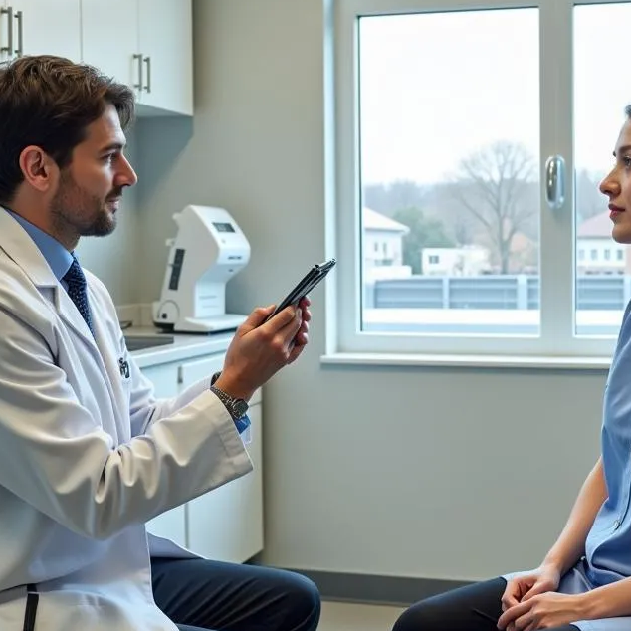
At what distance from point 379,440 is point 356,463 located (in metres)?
0.11

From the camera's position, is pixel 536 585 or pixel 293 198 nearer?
pixel 536 585

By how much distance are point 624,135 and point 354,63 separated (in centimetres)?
209

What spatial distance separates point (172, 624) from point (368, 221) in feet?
7.62

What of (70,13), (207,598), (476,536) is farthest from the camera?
(476,536)

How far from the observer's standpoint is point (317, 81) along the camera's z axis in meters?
3.45

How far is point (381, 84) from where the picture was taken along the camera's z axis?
355 cm

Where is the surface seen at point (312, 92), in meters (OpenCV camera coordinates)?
(-0.01, -0.73, 3.46)

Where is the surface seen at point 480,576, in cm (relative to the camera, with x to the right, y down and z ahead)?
(51, 81, 330)

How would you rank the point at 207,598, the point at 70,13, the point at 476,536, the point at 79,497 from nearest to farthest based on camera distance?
the point at 79,497 < the point at 207,598 < the point at 70,13 < the point at 476,536

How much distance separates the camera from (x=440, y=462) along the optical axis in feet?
10.9

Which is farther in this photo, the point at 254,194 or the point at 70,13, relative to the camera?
the point at 254,194

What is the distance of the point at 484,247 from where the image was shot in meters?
3.46

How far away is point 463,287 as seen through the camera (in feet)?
11.5

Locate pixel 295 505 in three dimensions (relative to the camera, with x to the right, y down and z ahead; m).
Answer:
(-0.07, 0.62, 3.48)

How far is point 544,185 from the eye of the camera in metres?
3.36

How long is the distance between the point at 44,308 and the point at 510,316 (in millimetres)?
2235

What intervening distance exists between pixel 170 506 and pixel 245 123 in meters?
2.32

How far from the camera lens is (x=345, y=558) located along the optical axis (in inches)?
135

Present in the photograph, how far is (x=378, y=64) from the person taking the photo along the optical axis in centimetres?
355

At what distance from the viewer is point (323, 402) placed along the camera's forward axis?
3.45 meters

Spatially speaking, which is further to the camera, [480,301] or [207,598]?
[480,301]

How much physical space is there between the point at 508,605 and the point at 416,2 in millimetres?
2381
